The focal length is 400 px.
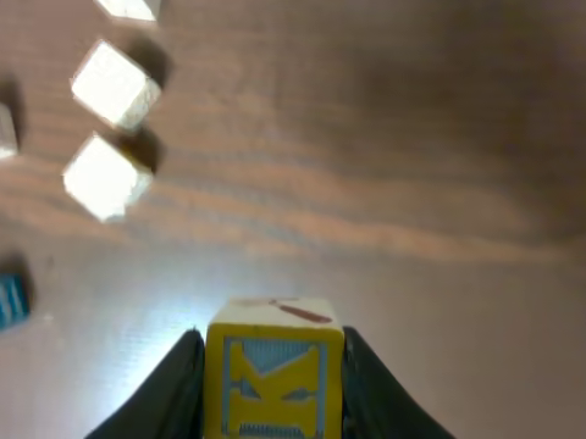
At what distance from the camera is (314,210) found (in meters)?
0.231

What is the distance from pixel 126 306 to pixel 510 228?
22.8 centimetres

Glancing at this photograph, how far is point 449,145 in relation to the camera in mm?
230

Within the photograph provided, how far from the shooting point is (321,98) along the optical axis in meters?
0.230

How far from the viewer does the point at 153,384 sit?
0.216 feet

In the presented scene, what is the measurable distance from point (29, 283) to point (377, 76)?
0.243 meters

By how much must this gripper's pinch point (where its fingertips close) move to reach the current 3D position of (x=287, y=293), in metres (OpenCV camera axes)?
(0.003, 0.009, 0.137)

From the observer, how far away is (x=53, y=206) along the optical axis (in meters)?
0.231

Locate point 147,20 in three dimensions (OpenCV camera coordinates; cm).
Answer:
(-8.7, -11.9, 22.8)

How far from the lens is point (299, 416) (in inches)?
3.10

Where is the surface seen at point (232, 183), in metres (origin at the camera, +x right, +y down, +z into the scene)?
(-0.036, -0.021, 0.231)

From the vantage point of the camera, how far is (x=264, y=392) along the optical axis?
0.259ft

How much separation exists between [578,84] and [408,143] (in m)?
0.098

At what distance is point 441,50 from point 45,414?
32.1 centimetres

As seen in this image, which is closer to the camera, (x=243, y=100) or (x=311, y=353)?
(x=311, y=353)

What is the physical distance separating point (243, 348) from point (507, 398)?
0.215 meters

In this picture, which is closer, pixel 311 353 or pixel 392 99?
pixel 311 353

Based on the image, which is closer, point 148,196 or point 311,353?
point 311,353

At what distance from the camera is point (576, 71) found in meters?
0.230

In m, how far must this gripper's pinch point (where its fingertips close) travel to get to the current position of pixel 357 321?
0.146

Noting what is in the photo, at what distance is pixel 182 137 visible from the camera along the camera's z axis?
230 mm

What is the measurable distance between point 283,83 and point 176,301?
143 millimetres

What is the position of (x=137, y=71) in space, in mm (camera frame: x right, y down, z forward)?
(-81, -77, 199)

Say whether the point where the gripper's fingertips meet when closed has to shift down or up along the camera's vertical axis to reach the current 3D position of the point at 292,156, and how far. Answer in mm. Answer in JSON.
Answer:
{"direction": "up", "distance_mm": 71}

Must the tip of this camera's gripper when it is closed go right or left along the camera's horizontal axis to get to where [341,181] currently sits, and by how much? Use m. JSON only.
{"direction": "right", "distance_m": 0.034}
